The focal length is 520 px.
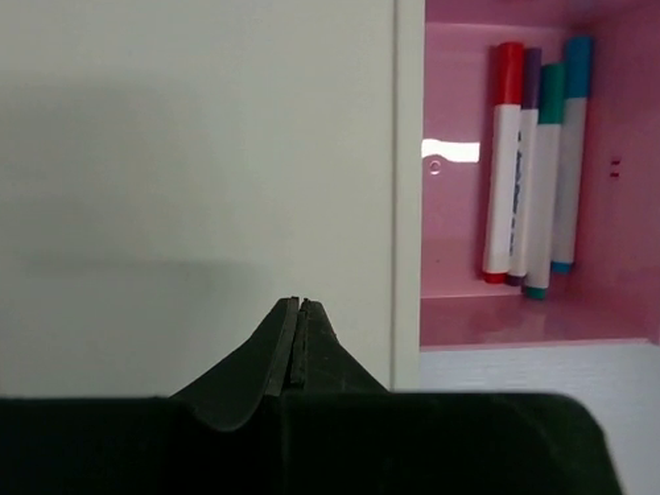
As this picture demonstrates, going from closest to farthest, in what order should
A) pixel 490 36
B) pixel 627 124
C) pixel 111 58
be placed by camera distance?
pixel 111 58
pixel 627 124
pixel 490 36

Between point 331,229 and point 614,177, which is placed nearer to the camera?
point 331,229

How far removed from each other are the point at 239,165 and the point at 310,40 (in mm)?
52

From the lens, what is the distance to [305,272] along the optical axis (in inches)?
7.78

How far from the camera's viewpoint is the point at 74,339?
0.636 ft

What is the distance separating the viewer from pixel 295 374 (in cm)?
8.9

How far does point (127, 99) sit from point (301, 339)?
123mm

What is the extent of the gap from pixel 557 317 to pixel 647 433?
22.1cm

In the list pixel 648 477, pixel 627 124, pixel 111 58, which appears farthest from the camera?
pixel 648 477

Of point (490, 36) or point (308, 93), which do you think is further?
point (490, 36)

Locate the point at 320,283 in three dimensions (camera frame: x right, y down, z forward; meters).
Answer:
(-0.004, 0.014, 0.199)

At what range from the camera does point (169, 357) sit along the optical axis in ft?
0.650

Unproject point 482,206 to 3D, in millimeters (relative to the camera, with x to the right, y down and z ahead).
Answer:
(81, -22, 275)

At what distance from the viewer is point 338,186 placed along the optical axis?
0.635ft

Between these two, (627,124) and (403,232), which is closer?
(403,232)

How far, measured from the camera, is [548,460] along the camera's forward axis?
31 millimetres

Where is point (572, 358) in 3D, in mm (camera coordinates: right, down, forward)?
(179, 82, 384)

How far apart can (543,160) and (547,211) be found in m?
0.027

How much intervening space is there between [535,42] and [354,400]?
0.909ft

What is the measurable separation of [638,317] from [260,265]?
173mm

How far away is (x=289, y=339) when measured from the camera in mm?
107

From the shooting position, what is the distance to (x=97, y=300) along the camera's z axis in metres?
0.192

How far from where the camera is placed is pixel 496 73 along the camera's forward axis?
26.2 centimetres
